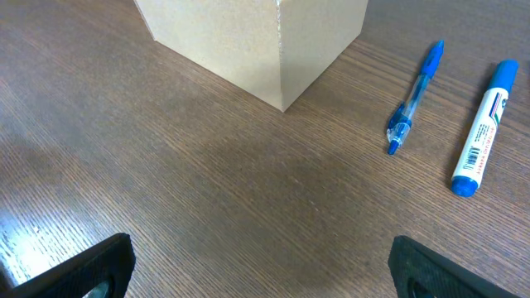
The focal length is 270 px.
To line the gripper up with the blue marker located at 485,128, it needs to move 0.16 metres to the right.
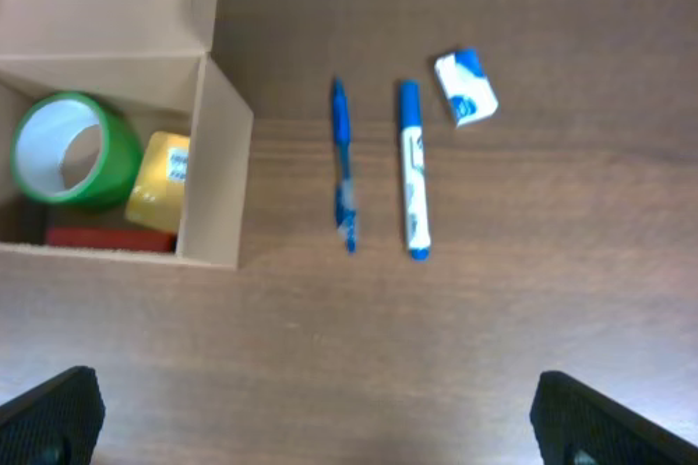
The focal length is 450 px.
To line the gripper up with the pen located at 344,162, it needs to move 0.02 metres to the right.
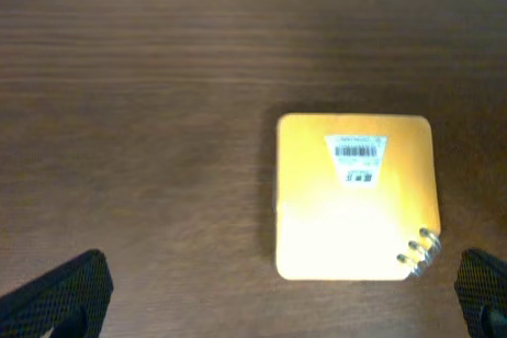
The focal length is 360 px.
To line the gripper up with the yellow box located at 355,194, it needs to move 0.03 metres to the right.
